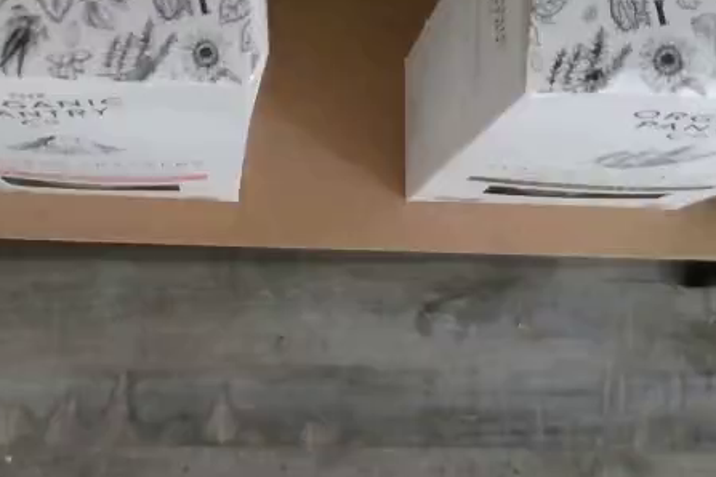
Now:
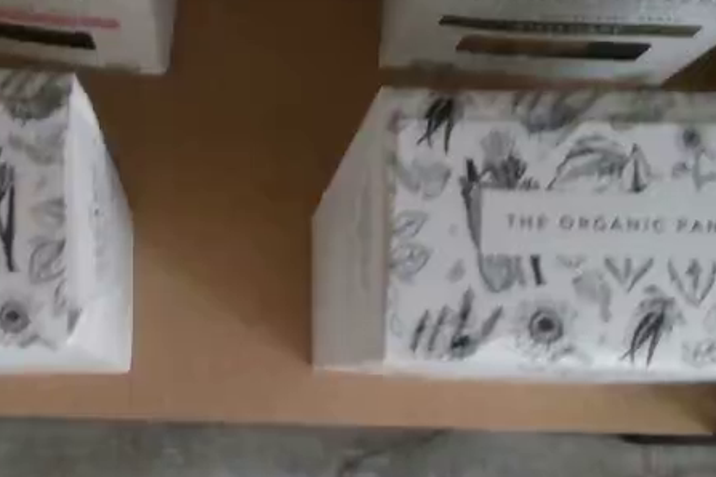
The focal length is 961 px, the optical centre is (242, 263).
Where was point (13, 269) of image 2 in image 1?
[206, 12]
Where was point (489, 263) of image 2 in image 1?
[618, 6]
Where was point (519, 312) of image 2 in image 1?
[645, 49]
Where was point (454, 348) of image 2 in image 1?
[587, 80]
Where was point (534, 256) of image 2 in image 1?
[657, 1]
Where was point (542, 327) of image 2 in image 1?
[664, 61]
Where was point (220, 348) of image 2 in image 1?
[320, 182]
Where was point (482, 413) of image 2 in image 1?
[563, 242]
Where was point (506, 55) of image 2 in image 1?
out of view
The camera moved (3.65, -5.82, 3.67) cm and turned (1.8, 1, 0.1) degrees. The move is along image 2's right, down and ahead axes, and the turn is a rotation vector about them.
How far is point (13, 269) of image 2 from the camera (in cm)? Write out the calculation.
Match in image 1: (206, 12)
Lens distortion: small
Without the rotation = (206, 12) rotated by (-1.8, -1, -0.1) degrees = (189, 44)
Disparity in y = 44 − 269 = -225 px
Pixels from centre = 44 − 263 = -219 px
Depth = (focal length × move down − pixels from centre × move ahead) ÷ disparity = (961 × (-5.82) − (-219) × 3.67) ÷ (-225) = (-5593.02 − (-803.73)) ÷ (-225) = -4789.29 ÷ (-225) = 21.3 cm
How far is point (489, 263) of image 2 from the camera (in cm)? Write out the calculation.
Match in image 1: (618, 6)
Lens distortion: small
Without the rotation = (618, 6) rotated by (-1.8, -1, -0.1) degrees = (596, 39)
Disparity in y = 39 − 263 = -224 px
Pixels from centre = 39 − 263 = -224 px
Depth = (focal length × move down − pixels from centre × move ahead) ÷ disparity = (961 × (-5.82) − (-224) × 3.67) ÷ (-224) = (-5593.02 − (-822.08)) ÷ (-224) = -4770.94 ÷ (-224) = 21.3 cm
